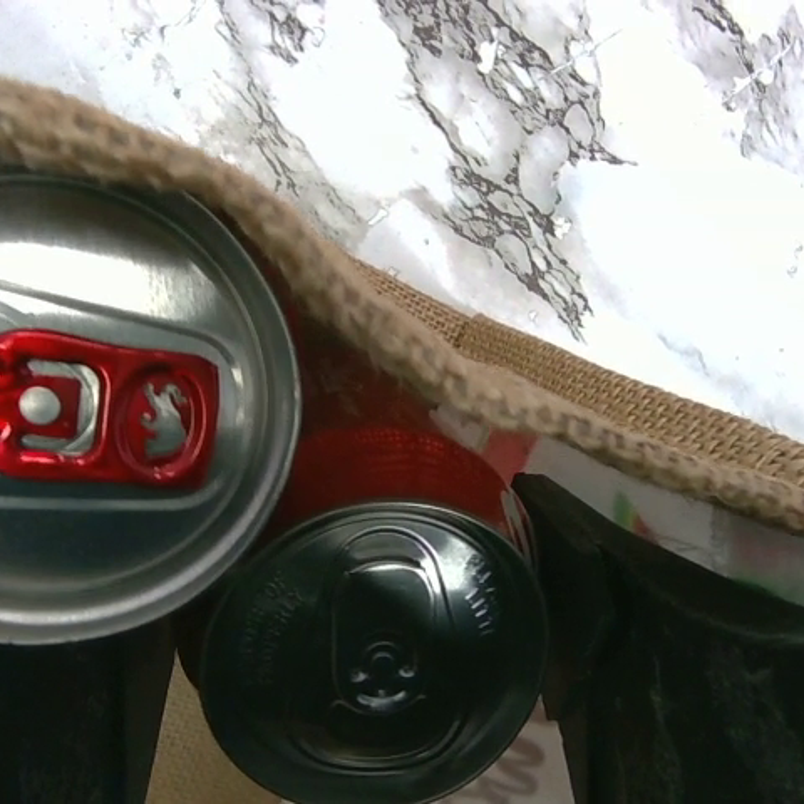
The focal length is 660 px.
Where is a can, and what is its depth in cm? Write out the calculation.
Position in the image: (74, 377)
Opposite edges: (72, 180), (72, 639)
Size in the image = 639 - 180 = 459 px
True size ≈ 5.1 cm
Depth = focal length × true size / size in the image = 660 × 5.1 / 459 = 7.3 cm
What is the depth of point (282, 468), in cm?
7.8
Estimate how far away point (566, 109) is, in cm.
20.2
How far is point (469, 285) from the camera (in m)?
0.208
